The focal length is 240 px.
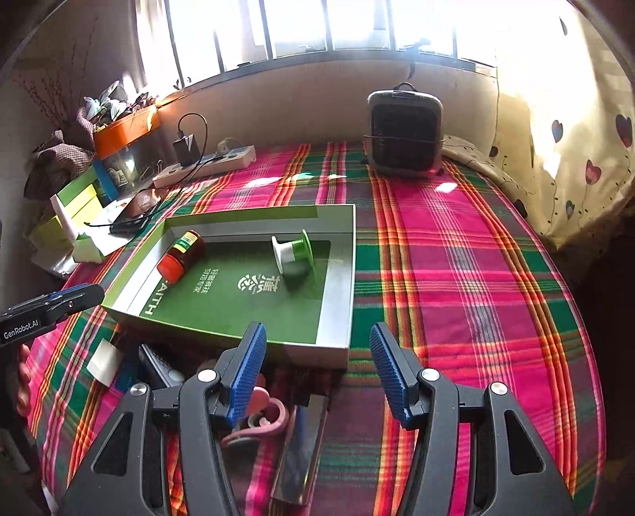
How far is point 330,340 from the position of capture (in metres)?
0.171

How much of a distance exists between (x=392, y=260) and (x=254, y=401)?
0.553 ft

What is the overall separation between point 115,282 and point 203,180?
0.314m

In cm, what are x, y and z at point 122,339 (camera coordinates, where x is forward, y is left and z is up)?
(18.6, 20.1, -7.5)

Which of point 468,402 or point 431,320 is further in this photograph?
point 431,320

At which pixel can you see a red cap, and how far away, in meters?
(170, 268), 0.214 meters

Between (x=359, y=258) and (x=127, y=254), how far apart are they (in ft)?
1.103

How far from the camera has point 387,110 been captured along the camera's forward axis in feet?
0.918

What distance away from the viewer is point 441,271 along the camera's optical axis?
204mm

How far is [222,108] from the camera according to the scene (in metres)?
0.499

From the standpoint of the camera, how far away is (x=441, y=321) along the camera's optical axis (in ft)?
0.554

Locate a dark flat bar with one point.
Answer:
(302, 449)

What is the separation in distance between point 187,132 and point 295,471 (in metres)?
0.758

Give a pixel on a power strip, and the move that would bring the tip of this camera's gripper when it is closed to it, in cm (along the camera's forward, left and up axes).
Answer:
(206, 165), offset (31.2, 22.7, 24.6)

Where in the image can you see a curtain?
(564, 151)

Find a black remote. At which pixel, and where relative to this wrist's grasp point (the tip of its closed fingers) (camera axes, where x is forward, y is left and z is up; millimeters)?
(159, 367), offset (9, 114, -37)

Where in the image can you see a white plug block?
(104, 361)

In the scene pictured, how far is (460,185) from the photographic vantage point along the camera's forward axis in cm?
31.8

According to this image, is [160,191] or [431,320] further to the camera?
[160,191]

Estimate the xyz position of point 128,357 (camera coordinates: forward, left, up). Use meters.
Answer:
(0.157, 0.165, -0.081)

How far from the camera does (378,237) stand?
24.7 cm

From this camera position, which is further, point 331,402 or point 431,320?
point 431,320

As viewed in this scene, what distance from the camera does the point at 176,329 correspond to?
15.4 cm
